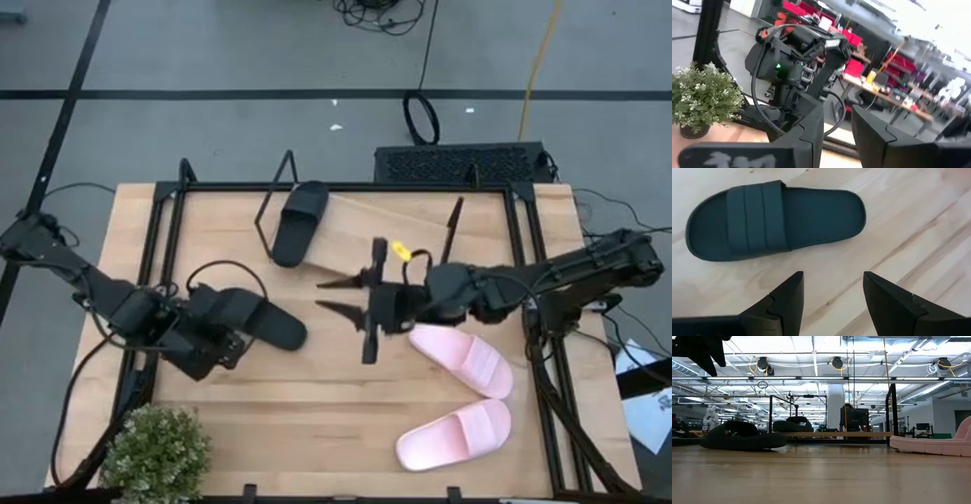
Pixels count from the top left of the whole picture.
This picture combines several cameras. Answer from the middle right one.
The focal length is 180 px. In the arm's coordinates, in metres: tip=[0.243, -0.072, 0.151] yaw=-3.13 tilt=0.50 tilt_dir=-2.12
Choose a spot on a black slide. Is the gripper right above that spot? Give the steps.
Black slide: at (774, 219)
Where the gripper would land: (794, 266)
Gap right in the picture ≈ -0.031 m
Gap up in the picture ≈ 0.057 m
Picture right, in the arm's axes = (cos(yaw), sin(yaw)) = (cos(-3.13), sin(-3.13)) = (-1.000, -0.012)
Picture up, in the arm's axes = (-sin(yaw), cos(yaw)) = (0.012, -1.000)
Move = gap right × picture right + gap up × picture up = -0.031 × (-1.000, -0.012) + 0.057 × (0.012, -1.000) = (0.032, -0.057) m
New position = tip + move = (0.243, -0.072) + (0.032, -0.057) = (0.275, -0.129) m
Length of the move = √(0.032² + (-0.057)²) = 0.065 m
Lined up (within 0.02 m)? 0.065 ≥ 0.02, so no
